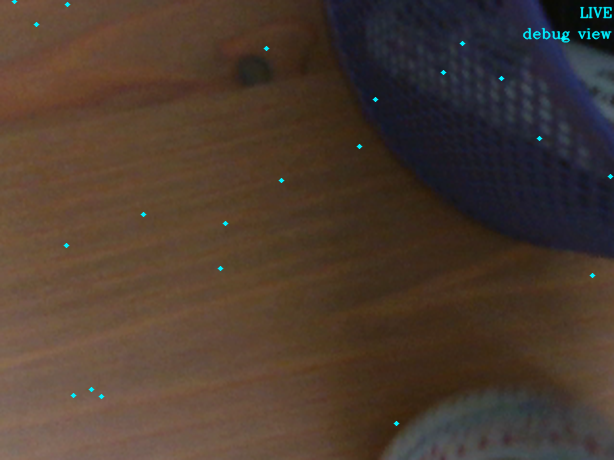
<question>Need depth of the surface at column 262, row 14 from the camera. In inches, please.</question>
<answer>8.4</answer>
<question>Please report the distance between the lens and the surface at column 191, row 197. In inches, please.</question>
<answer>8.4</answer>
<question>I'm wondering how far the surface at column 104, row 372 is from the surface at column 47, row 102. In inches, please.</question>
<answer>2.0</answer>
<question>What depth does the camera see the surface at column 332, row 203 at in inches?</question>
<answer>8.6</answer>
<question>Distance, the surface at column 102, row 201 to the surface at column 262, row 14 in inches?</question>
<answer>1.8</answer>
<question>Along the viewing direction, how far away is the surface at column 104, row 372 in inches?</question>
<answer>8.4</answer>
